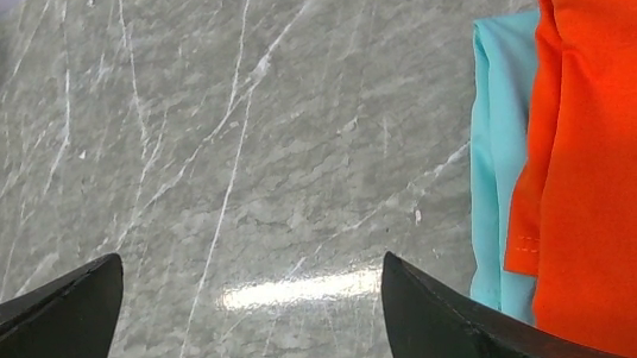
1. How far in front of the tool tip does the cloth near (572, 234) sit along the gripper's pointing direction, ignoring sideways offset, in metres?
0.043 metres
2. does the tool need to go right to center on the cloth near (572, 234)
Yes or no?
yes
